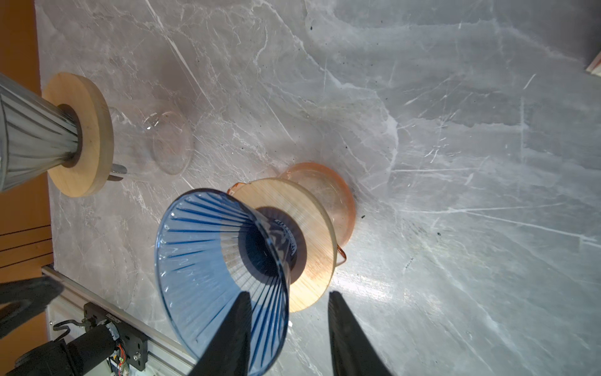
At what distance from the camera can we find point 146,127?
35.1 centimetres

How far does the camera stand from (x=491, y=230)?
0.626 ft

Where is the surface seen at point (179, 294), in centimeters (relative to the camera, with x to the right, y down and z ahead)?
(-7.5, 6.9, 13.9)

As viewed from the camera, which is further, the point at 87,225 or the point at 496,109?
the point at 87,225

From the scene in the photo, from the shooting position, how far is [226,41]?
27.7cm

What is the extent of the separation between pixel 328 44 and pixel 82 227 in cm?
59.4

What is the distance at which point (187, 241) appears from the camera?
142 mm

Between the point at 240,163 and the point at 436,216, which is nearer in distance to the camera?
the point at 436,216

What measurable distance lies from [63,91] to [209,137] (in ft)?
0.481

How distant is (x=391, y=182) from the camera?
8.60 inches

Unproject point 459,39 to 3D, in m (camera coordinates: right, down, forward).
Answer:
(0.147, -0.119, 0.187)

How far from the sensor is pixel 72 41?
40.9cm

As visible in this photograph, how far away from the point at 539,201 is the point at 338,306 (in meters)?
0.214

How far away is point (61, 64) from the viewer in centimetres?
43.2

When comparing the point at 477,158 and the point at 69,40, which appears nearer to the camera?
the point at 477,158

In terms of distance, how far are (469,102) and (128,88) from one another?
0.478 m

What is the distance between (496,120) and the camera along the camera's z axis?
0.599 ft

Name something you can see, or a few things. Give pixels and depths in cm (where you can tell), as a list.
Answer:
- blue ribbed glass dripper (208, 257)
- wooden collar (96, 135): 19.9 cm
- orange glass cup (326, 190)
- clear glass vessel (169, 143)
